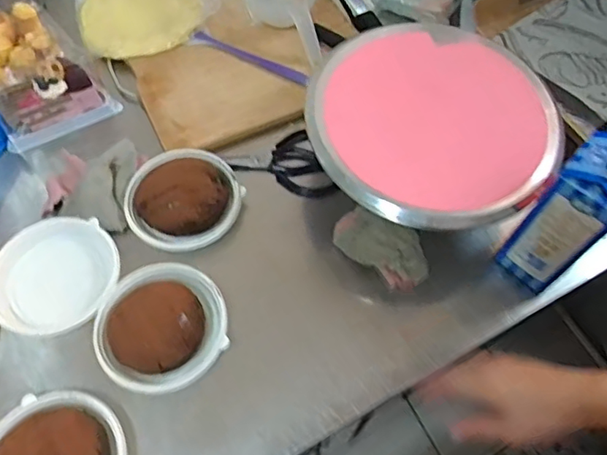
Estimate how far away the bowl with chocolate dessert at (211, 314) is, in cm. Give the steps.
Endpoints: (92, 330), (228, 330)
Real span: about 14.6 cm
Apparent span = 228 - 92 = 136 px
Focal length: about 550 px
Depth = focal length * real span / apparent span = 550 * 14.6 / 136 = 59.0 cm
